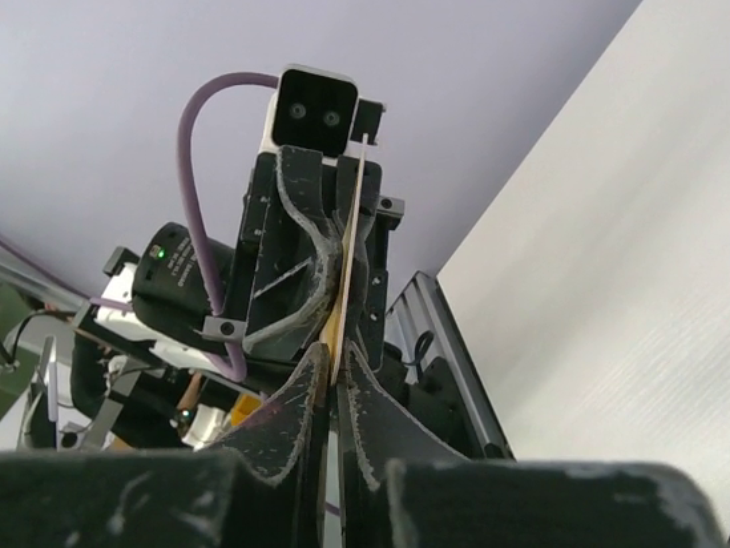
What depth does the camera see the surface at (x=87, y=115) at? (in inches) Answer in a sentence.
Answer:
In camera coordinates, the surface at (x=87, y=115) has a depth of 25.8 inches.
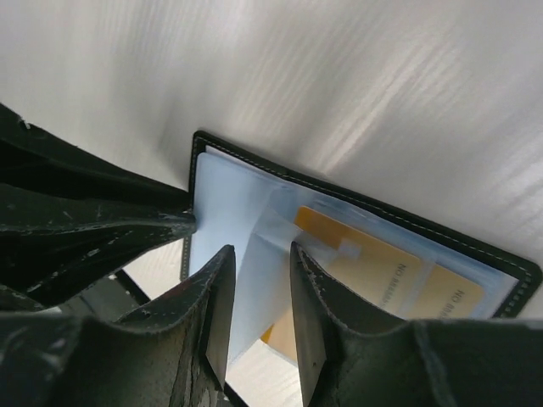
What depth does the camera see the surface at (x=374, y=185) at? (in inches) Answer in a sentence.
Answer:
In camera coordinates, the surface at (x=374, y=185) has a depth of 5.2 inches.
